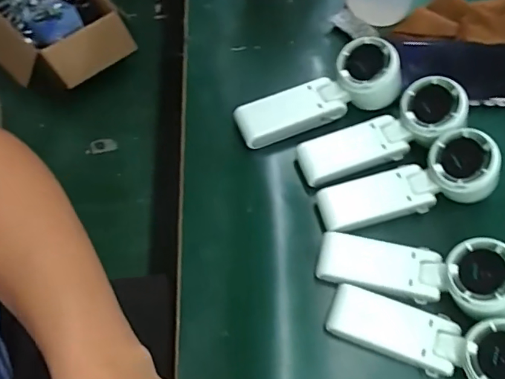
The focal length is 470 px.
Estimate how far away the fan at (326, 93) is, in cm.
45.4
